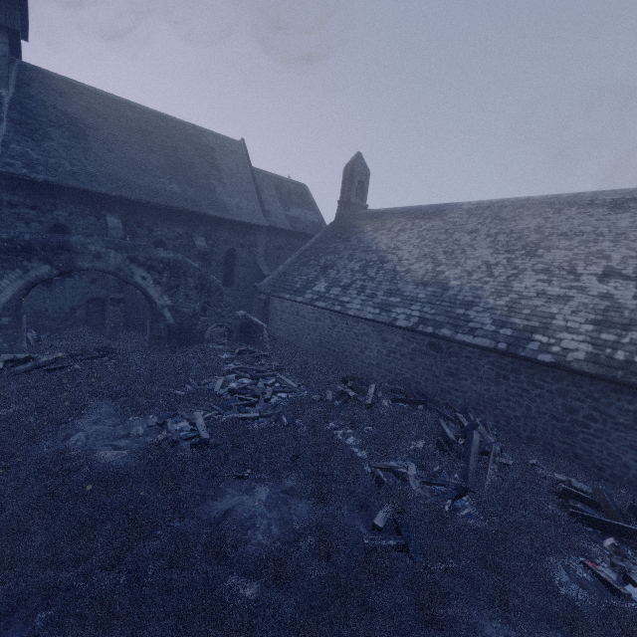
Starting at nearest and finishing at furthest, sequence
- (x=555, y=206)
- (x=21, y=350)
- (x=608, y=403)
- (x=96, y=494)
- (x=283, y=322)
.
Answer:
(x=96, y=494) → (x=608, y=403) → (x=21, y=350) → (x=555, y=206) → (x=283, y=322)

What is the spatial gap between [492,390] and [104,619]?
34.0 ft

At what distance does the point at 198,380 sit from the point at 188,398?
6.08 feet

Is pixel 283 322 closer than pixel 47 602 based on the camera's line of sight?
No

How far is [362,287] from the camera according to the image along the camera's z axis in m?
15.6

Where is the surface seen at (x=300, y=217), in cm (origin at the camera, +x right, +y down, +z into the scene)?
(-144, -788, 2484)

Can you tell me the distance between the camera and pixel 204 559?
15.3 ft

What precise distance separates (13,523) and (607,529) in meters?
10.4

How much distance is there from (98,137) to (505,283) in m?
20.9

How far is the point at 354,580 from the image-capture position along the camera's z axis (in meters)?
4.49

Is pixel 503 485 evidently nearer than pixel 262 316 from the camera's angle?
Yes

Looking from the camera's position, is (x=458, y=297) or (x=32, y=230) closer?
(x=458, y=297)

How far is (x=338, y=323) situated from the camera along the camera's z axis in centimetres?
1538

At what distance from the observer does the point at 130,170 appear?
56.2 feet

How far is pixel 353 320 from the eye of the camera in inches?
576

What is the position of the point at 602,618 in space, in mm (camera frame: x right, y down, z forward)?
(3893, 4111, 4363)

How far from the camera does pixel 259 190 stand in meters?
22.5

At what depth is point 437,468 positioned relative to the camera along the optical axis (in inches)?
310

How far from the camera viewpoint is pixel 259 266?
842 inches

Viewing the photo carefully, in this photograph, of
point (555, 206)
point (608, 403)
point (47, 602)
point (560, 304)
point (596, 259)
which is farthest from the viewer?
point (555, 206)

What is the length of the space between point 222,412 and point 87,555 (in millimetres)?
4866

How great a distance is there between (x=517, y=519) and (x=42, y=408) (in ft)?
37.8

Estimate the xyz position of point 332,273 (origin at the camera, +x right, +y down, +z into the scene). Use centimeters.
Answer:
(81, -255, 1797)
